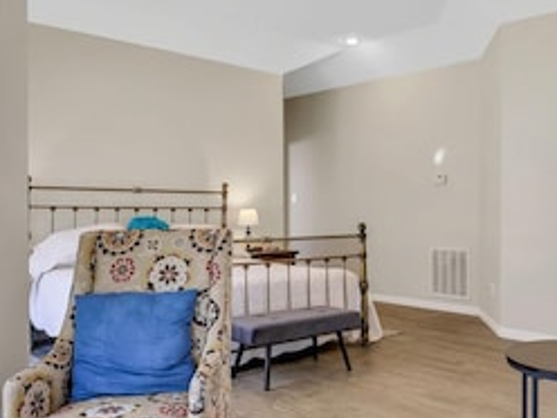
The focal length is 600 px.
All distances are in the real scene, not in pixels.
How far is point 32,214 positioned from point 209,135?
6.29 feet

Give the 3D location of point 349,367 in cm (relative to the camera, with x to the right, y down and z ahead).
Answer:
(53, 113, 421)

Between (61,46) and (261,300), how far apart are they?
3.07 meters

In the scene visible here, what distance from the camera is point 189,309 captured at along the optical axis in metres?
2.36

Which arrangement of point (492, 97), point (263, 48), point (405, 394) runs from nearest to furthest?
point (405, 394) → point (492, 97) → point (263, 48)

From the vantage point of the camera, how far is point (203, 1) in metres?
5.48

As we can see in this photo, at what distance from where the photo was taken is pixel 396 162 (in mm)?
7112

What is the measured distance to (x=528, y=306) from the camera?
4.89m

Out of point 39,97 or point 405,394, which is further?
point 39,97

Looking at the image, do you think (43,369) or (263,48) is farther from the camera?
(263,48)

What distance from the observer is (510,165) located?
5096mm

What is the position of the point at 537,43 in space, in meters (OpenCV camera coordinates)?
(2.23, -1.41, 4.86)

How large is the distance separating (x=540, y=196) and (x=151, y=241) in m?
3.57

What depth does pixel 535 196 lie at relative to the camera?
4877mm

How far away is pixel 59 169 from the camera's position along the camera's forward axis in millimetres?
5737

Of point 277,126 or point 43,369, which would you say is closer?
point 43,369

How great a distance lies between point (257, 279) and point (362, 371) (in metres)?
1.01

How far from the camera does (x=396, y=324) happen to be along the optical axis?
5.84 meters

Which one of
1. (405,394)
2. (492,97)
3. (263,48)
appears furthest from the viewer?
(263,48)

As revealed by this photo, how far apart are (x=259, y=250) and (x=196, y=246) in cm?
410

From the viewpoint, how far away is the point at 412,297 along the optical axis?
6.87 metres

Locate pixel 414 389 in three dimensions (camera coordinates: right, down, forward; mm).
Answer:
(876, 1147, 3685)

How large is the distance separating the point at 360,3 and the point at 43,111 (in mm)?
2932
